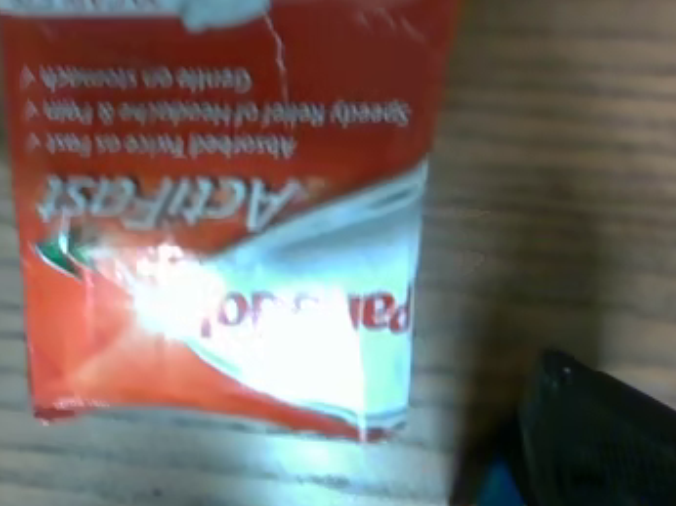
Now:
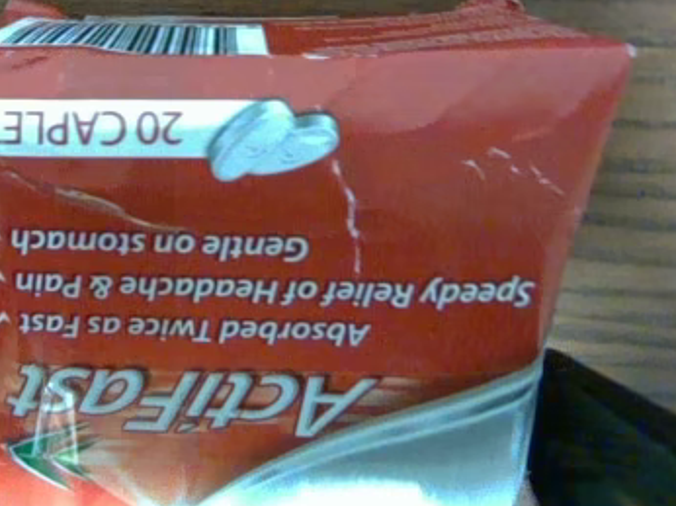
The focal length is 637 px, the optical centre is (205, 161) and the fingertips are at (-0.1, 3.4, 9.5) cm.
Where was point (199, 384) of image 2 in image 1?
[175, 190]
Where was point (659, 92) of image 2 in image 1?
[532, 3]
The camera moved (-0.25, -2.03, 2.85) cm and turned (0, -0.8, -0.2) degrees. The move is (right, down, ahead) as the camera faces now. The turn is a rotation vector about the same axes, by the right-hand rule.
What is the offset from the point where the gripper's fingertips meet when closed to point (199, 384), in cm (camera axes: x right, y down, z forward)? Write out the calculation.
Same point in image 1: (175, 190)
Lens distortion: small
Without the rotation = (175, 190) rotated by (0, 0.8, 0.2) degrees = (184, 190)
Parallax in y = 190 - 384 = -194 px
Pixels from centre = 190 - 161 = 29 px
Depth = (focal length * move down - pixels from centre * move ahead) / parallax = (637 * (-2.03) - 29 * 2.85) / (-194) = (-1293.11 - 82.65) / (-194) = -1375.76 / (-194) = 7.1 cm
Right of the camera = (x - centre x) * depth / focal length = (199 - 205) * 7.1 / 637 = -0.1 cm
Down from the camera = (y - centre y) * depth / focal length = (384 - 161) * 7.1 / 637 = 2.5 cm
Offset = (right, down, depth) - fingertips = (-0.1, 2.5, 7.1) - (-0.1, 3.4, 9.5) = (0.0, -0.9, -2.4) cm
Between the fingers? no
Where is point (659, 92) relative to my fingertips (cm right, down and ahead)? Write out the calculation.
Same point in image 1: (532, 3)
Lens distortion: small
Without the rotation = (532, 3) rotated by (0, 0.8, 0.2) degrees = (544, 3)
Parallax in x = 544 - 659 = -115 px
Pixels from centre = 544 - 205 = 339 px
Depth = (focal length * move right - pixels from centre * move ahead) / parallax = (637 * (-0.25) - 339 * 2.85) / (-115) = (-159.25 - 966.15) / (-115) = -1125.4 / (-115) = 9.8 cm
Right of the camera = (x - centre x) * depth / focal length = (659 - 205) * 9.8 / 637 = 7.0 cm
Down from the camera = (y - centre y) * depth / focal length = (92 - 161) * 9.8 / 637 = -1.1 cm
Offset = (right, down, depth) - fingertips = (7.0, -1.1, 9.8) - (-0.1, 3.4, 9.5) = (7.1, -4.5, 0.3) cm
Between the fingers? no
